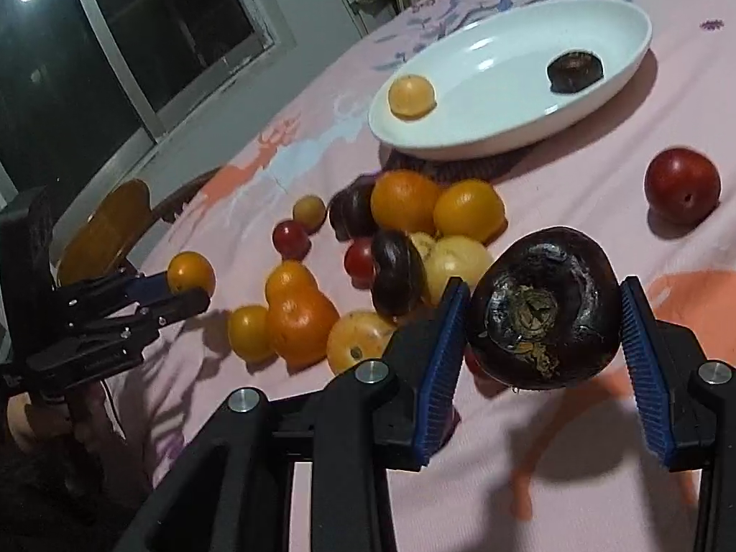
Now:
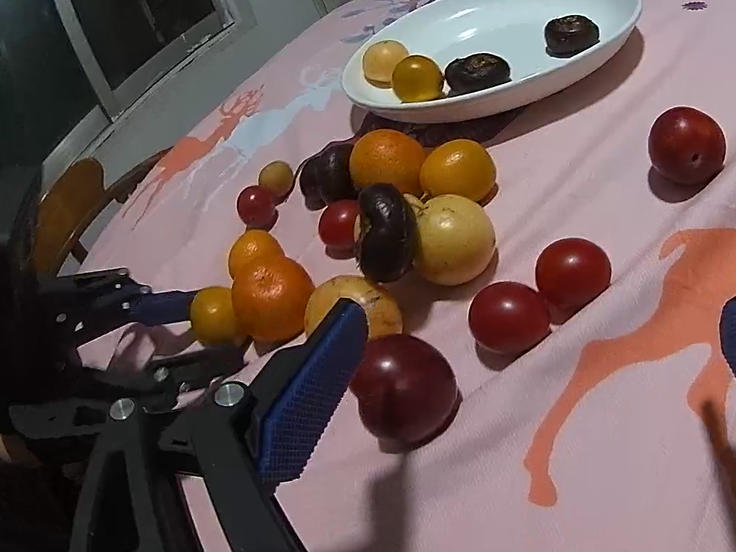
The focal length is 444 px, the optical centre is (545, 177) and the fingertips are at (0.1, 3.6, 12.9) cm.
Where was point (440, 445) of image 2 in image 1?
[436, 462]
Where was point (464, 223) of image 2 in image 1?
[466, 265]
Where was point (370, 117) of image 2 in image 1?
[394, 153]
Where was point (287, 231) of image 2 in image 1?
[318, 262]
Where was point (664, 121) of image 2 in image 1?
[659, 162]
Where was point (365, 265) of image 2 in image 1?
[378, 302]
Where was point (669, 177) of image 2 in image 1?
[664, 216]
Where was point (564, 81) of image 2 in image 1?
[573, 117]
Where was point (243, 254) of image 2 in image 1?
[278, 283]
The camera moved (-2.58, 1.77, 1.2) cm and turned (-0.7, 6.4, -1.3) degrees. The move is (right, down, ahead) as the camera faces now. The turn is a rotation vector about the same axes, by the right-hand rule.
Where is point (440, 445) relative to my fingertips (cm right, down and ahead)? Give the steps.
Same point in image 1: (436, 462)
Lens distortion: too large to triangulate
Depth ≈ 13.6 cm
Right of the camera ≈ -3.8 cm
Down from the camera ≈ 9.7 cm
From the fingertips = (right, down, depth) - fingertips = (-3.8, 9.7, 13.6) - (0.1, 3.6, 12.9) = (-3.9, 6.1, 0.7) cm
Would closing now pinch that exact spot? no
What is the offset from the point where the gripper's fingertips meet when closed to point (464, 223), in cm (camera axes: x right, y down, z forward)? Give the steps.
Same point in image 1: (466, 265)
Lens distortion: small
Corrected for the turn = (466, 265) rotated by (0.7, -6.4, 1.3) degrees = (412, 259)
Parallax in x = 412 - 464 = -52 px
Pixels from centre = 412 - 545 = -133 px
Depth = (focal length · move right - pixels from centre · move ahead) / parallax = (444 · (-2.58) - (-133) · 1.2) / (-52) = (-1145.52 - (-159.6)) / (-52) = -985.92 / (-52) = 19.0 cm
Right of the camera = (x - centre x) · depth / focal length = (464 - 545) · 19.0 / 444 = -3.5 cm
Down from the camera = (y - centre y) · depth / focal length = (223 - 177) · 19.0 / 444 = 2.0 cm
From the fingertips = (right, down, depth) - fingertips = (-3.5, 2.0, 19.0) - (0.1, 3.6, 12.9) = (-3.6, -1.6, 6.1) cm
Would closing now pinch that exact spot? no
